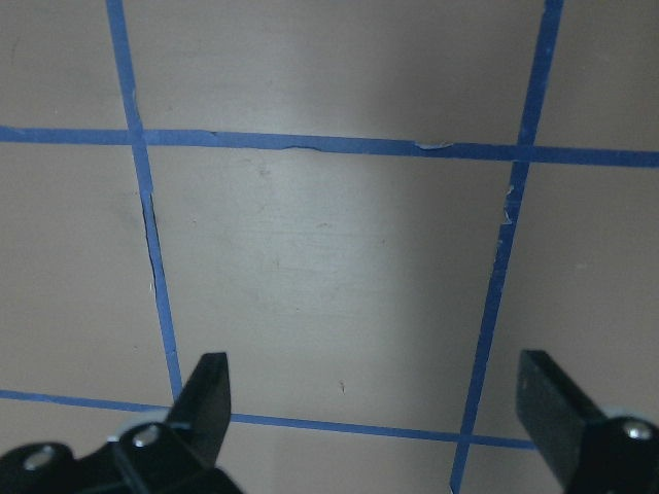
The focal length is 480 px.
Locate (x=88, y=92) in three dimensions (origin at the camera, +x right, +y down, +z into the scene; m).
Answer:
(-0.154, -0.095, 0.296)

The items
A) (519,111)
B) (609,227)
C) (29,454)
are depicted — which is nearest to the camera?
(29,454)

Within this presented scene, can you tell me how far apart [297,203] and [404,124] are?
0.278 ft

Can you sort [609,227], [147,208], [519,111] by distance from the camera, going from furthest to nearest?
[147,208] > [609,227] > [519,111]

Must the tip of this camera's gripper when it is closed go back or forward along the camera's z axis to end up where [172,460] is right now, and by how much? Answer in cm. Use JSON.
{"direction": "back", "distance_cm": 7.1}

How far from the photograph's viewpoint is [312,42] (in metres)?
0.271

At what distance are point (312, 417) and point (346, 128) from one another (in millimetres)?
239

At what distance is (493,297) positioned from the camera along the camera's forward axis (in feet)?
1.086

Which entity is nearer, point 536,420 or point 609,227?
point 536,420

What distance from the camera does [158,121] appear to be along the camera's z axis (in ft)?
0.985

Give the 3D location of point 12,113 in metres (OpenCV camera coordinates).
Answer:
(-0.208, -0.084, 0.307)

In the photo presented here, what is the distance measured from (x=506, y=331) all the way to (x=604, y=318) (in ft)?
0.216

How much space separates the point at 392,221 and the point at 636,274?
0.534 ft

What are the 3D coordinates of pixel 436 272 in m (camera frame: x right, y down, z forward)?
(0.067, 0.018, 0.327)

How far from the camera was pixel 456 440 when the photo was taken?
1.290 feet

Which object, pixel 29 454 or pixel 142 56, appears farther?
pixel 142 56

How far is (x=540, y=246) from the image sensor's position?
311 millimetres

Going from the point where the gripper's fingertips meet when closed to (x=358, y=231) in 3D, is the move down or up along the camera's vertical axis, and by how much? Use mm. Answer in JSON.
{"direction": "up", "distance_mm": 48}

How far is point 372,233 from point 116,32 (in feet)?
0.638

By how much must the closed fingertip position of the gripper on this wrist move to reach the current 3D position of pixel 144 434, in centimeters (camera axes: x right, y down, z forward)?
(-5.1, 0.0, -6.1)

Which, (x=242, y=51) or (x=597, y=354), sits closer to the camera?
(x=242, y=51)

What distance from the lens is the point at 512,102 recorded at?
0.274 meters

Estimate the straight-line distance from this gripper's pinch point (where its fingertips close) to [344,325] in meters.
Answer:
0.195

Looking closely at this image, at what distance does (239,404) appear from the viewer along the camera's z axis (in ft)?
1.311

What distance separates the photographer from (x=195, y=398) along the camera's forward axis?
11.5cm

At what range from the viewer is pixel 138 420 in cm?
41.9

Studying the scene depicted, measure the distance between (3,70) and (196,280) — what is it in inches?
6.99
